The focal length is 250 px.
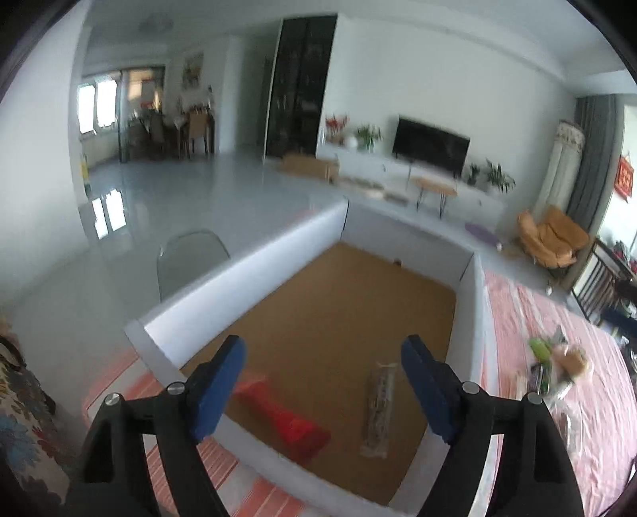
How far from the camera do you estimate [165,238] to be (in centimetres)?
150.8

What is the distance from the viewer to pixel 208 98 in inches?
118.49

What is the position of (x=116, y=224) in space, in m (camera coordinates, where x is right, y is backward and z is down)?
(-1.811, -1.569, -0.427)

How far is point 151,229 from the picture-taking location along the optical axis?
1586 mm

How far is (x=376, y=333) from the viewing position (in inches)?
13.72

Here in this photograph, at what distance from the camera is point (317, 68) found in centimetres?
227.2

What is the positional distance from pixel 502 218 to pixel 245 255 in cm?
294.1

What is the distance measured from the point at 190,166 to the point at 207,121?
876 millimetres

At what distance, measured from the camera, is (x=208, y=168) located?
2859 mm

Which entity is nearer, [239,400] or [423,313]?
[239,400]

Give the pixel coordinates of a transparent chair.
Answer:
(191, 258)

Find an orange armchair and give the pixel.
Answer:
[551,236]

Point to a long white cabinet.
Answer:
(402, 167)

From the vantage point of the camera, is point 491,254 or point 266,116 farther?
point 266,116

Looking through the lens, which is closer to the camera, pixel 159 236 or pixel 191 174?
pixel 159 236

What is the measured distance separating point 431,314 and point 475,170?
275.0cm

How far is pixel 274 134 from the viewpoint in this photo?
2.97 meters

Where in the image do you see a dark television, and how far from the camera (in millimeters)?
[431,146], 2352 millimeters

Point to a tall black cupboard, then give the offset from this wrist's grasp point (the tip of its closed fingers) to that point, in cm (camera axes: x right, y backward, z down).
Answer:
(300, 83), offset (-27.1, -232.5, -247.3)

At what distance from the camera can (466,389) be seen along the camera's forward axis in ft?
0.22

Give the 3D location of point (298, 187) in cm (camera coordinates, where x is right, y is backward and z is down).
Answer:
(-24.4, -248.4, -91.3)

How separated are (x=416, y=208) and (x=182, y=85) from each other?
15.192ft
